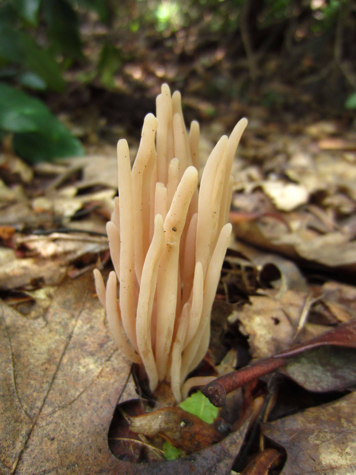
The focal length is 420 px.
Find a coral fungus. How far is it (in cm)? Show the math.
Location: (167, 243)
Endpoints: (153, 388), (179, 93)
Size in the image = sqrt((179 - 153)^2 + (388 - 93)^2) = 296 px
Physical size: about 8.7 cm
Depth = focal length * physical size / size in the image = 420 * 8.7 / 296 = 12.3 cm
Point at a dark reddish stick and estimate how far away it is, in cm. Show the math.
Location: (238, 379)
Endpoints: (206, 395), (284, 358)
Size in the image = sqrt((284 - 206)^2 + (395 - 358)^2) = 86 px
Physical size: about 2.5 cm
Depth = focal length * physical size / size in the image = 420 * 2.5 / 86 = 12.2 cm
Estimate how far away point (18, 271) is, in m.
0.16
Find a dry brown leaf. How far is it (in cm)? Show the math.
Location: (270, 321)
Endpoints: (248, 341), (305, 294)
Size in the image = sqrt((305 - 248)^2 + (341 - 294)^2) = 74 px
Physical size: about 2.6 cm
Depth = focal length * physical size / size in the image = 420 * 2.6 / 74 = 14.8 cm
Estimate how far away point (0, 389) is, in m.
0.12
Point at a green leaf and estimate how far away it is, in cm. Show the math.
Location: (47, 144)
Endpoints: (12, 145), (79, 143)
Size in the image = sqrt((79 - 12)^2 + (145 - 143)^2) = 67 px
Physical size: about 4.5 cm
Depth = focal length * physical size / size in the image = 420 * 4.5 / 67 = 28.2 cm
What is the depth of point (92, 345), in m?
0.14
